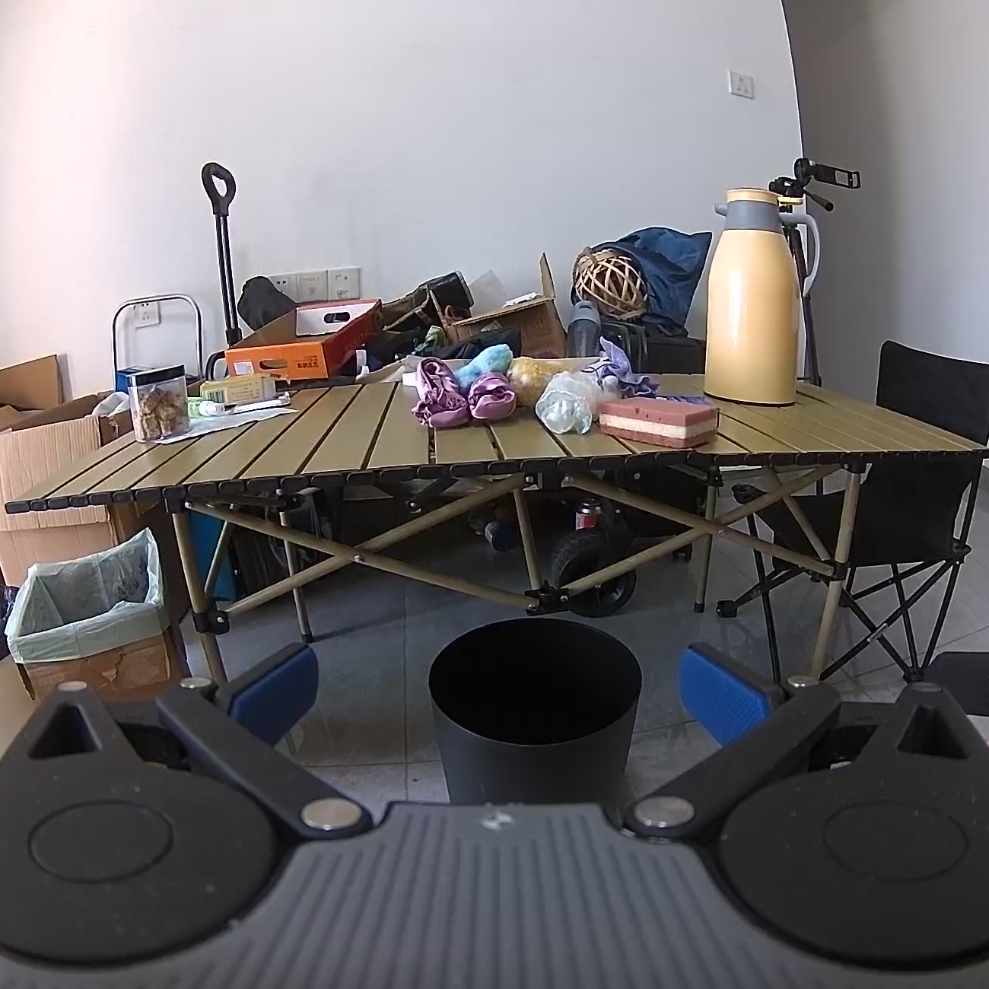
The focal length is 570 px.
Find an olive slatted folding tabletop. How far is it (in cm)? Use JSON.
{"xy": [367, 434], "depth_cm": 61.4}
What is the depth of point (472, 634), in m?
0.638
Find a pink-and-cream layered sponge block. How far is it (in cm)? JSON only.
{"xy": [658, 423], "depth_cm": 51.7}
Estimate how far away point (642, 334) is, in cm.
101.9
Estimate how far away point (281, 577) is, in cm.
120.1
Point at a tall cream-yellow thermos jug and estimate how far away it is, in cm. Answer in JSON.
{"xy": [752, 305], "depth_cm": 69.7}
